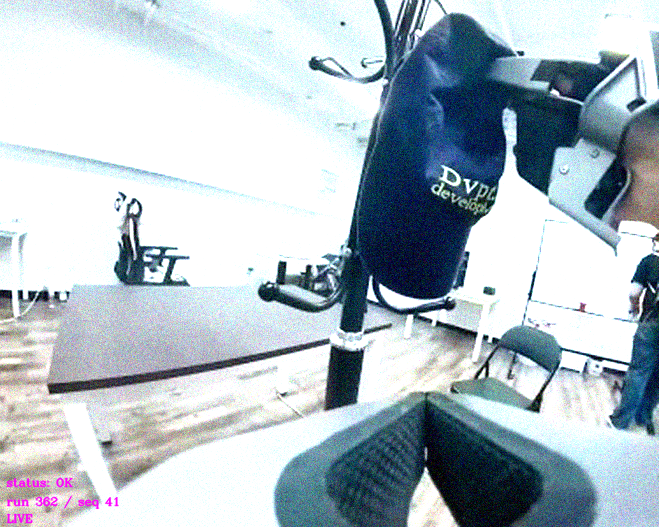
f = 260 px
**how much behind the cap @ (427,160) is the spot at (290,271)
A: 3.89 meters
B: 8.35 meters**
A

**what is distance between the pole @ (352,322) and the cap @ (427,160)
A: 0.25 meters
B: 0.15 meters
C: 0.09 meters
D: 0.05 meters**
A

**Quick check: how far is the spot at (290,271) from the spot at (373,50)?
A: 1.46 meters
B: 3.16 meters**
B

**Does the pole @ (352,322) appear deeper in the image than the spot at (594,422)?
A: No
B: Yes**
A

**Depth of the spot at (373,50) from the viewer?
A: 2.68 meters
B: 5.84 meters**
A

